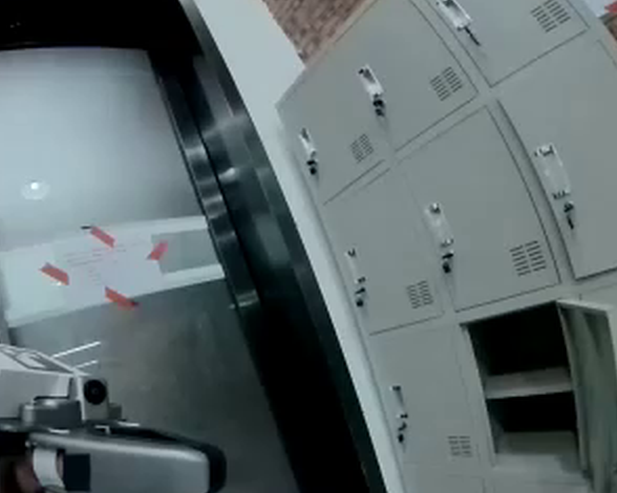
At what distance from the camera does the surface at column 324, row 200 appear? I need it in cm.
approximately 109.5 centimeters
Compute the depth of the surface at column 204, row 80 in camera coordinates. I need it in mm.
approximately 1213 millimeters
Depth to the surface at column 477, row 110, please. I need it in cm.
approximately 72.7 centimeters
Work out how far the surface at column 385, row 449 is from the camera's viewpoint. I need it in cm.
approximately 88.9 centimeters
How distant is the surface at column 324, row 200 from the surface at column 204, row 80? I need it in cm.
approximately 68.0 centimeters
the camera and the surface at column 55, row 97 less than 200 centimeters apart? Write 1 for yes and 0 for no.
1
